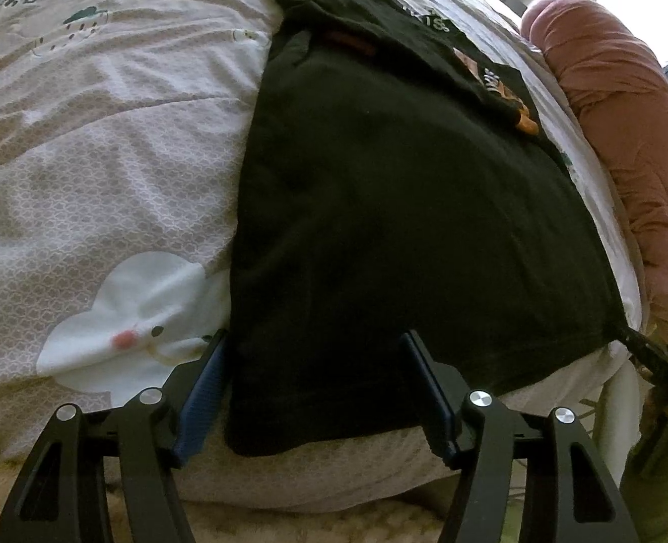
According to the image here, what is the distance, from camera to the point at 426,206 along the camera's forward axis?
15.7 cm

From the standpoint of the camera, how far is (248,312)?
10.3 centimetres

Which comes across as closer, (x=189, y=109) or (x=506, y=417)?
(x=506, y=417)

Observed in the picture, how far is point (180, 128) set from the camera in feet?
0.390

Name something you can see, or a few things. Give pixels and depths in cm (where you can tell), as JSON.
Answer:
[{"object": "black T-shirt", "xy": [391, 222], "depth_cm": 14.2}, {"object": "pink rolled blanket", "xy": [627, 131]}, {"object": "pale patterned cover", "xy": [79, 181], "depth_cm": 8.8}]

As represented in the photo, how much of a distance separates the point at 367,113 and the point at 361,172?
0.155ft

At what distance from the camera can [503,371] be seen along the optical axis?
0.486 feet

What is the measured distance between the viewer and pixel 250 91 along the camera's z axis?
150mm

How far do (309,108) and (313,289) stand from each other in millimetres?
95

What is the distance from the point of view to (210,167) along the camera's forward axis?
0.392 feet

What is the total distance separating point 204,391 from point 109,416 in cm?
3.0

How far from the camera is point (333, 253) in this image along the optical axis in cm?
12.3

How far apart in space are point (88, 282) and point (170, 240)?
3.5 centimetres

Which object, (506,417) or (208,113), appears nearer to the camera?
(506,417)

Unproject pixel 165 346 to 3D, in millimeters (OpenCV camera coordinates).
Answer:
(-56, 26, 91)

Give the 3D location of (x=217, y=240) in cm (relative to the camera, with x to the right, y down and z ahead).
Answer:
(-4.4, -1.2, 11.1)

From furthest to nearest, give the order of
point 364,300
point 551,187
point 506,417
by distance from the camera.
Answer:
point 551,187 > point 364,300 > point 506,417

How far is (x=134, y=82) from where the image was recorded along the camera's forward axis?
115 millimetres
